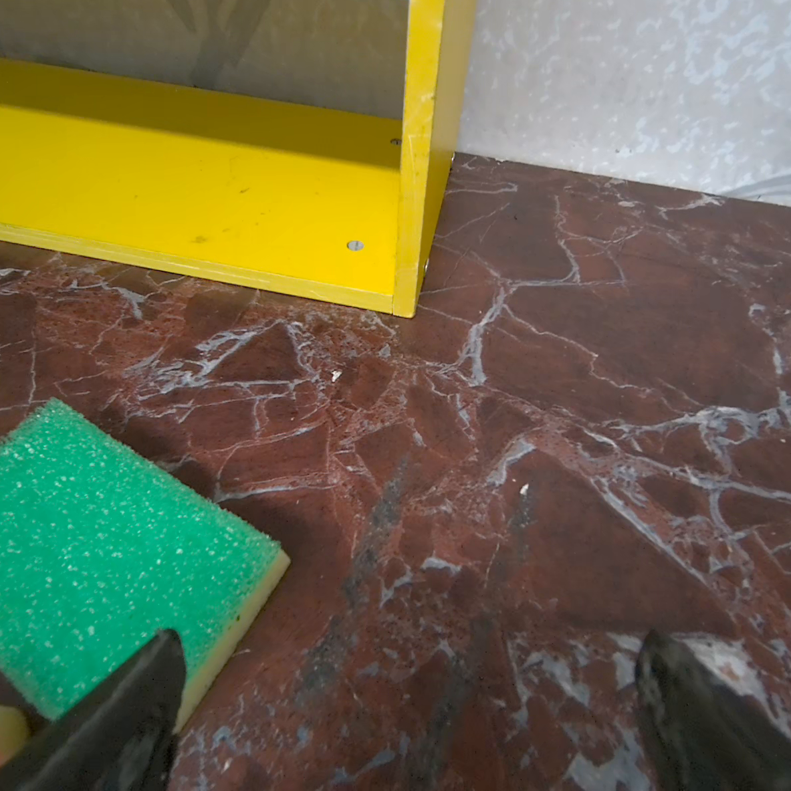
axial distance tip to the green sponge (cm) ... 5.0
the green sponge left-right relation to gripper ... left
